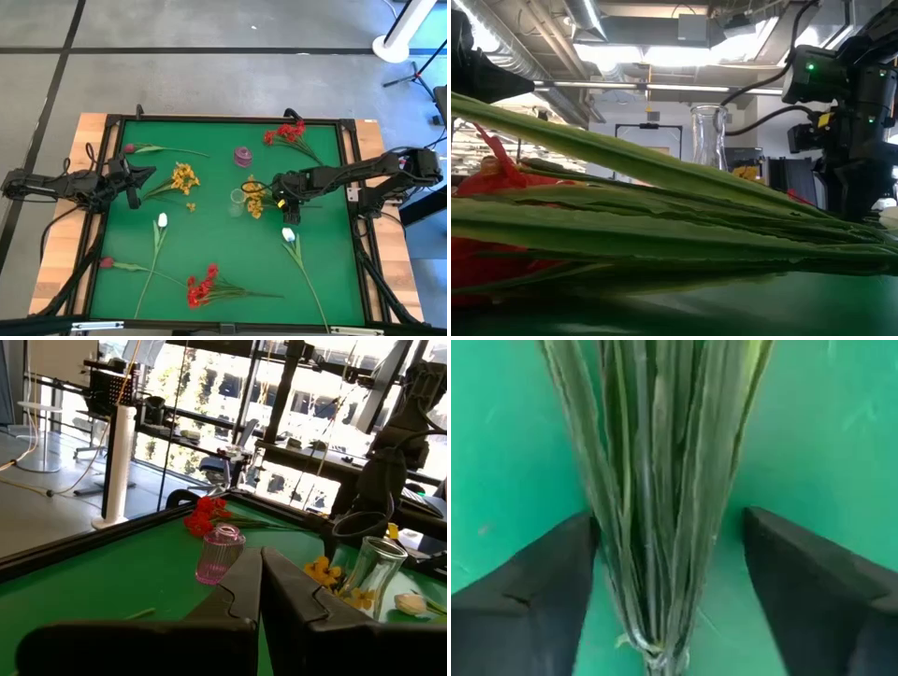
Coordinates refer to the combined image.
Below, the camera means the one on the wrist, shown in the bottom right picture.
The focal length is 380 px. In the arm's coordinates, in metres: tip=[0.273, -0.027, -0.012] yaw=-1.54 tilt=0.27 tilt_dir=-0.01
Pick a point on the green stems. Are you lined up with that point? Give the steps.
Green stems: pixel (657, 465)
Going straight down, the gripper lands at: (663, 526)
Error right in the picture ≈ -0.003 m
Error up in the picture ≈ 0.019 m
Picture right, in the arm's axes = (cos(yaw), sin(yaw)) = (cos(-1.54), sin(-1.54)) = (0.031, -1.000)
Picture up, in the arm's axes = (-sin(yaw), cos(yaw)) = (1.000, 0.031)
Move = error right · picture right + error up · picture up = -0.003 · (0.031, -1.000) + 0.019 · (1.000, 0.031) = (0.019, 0.004) m
New position = tip + move = (0.273, -0.027) + (0.019, 0.004) = (0.292, -0.023) m
Length of the move = √(0.019² + 0.004²) = 0.019 m
Lined up (within 0.02 m)? 0.019 < 0.02, so yes
